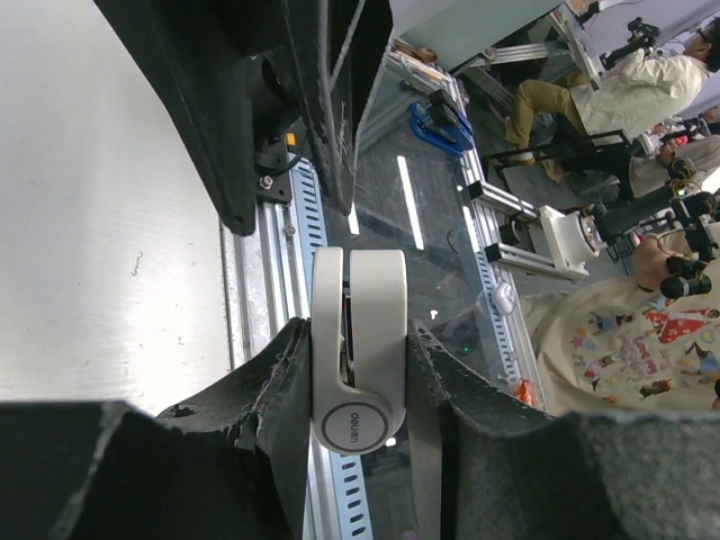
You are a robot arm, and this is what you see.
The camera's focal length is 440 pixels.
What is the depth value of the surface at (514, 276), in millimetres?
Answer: 828 millimetres
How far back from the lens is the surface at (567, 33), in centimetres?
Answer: 258.1 centimetres
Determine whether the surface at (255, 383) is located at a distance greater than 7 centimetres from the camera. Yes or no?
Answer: yes
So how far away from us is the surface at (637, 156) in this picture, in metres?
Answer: 3.330 metres
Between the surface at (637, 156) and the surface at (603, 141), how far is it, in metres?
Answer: 0.934 metres
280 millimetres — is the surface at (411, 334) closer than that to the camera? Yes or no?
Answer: yes
